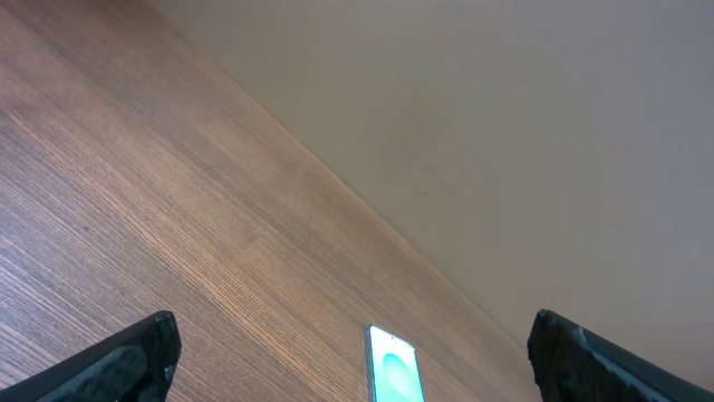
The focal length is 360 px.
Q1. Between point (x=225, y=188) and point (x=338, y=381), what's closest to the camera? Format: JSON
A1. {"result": "point (x=338, y=381)"}

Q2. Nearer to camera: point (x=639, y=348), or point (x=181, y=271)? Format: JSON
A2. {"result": "point (x=181, y=271)"}

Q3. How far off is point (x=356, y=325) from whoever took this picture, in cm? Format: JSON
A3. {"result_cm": 39}

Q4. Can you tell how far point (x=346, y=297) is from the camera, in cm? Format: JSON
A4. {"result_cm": 41}

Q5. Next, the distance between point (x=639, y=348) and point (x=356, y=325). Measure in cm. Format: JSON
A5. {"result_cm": 58}

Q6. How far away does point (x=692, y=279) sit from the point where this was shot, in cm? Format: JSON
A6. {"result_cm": 58}

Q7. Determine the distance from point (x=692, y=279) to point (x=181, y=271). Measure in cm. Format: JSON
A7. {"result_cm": 74}

